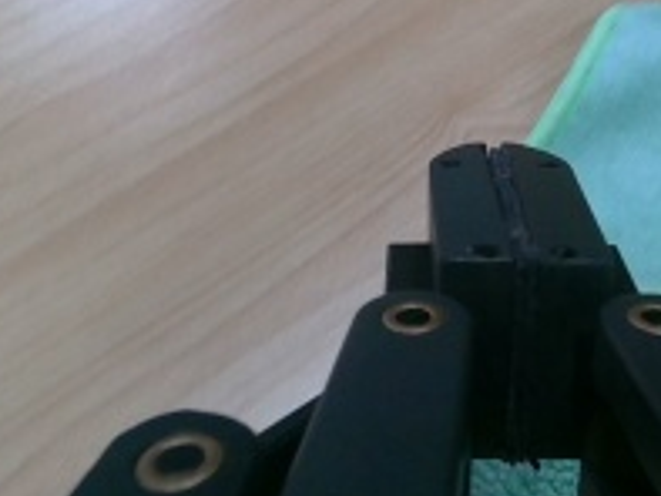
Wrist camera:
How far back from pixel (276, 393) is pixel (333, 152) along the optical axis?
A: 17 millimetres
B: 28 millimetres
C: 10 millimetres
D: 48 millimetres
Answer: B: 28 millimetres
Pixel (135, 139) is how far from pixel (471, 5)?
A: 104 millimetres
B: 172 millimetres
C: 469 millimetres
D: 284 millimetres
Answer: A: 104 millimetres
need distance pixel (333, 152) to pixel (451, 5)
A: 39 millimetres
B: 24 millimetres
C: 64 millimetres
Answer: C: 64 millimetres
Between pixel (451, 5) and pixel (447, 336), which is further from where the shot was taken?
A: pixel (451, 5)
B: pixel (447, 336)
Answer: A: pixel (451, 5)
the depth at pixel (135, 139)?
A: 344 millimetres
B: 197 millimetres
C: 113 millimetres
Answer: B: 197 millimetres
